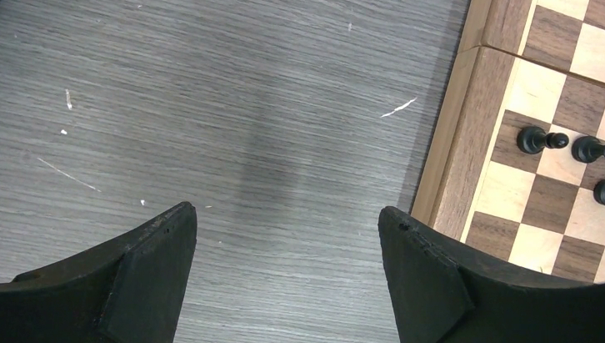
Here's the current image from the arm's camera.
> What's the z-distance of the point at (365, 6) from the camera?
The point at (365, 6) has a depth from the camera of 21.1 centimeters.
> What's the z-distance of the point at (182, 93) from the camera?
The point at (182, 93) has a depth from the camera of 19.8 centimeters.
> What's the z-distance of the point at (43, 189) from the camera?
The point at (43, 189) has a depth from the camera of 19.0 centimeters.
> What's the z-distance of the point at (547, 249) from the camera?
The point at (547, 249) has a depth from the camera of 21.6 centimeters.
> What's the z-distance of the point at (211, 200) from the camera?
The point at (211, 200) has a depth from the camera of 20.6 centimeters.
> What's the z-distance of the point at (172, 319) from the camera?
The point at (172, 319) has a depth from the camera of 11.9 centimeters.
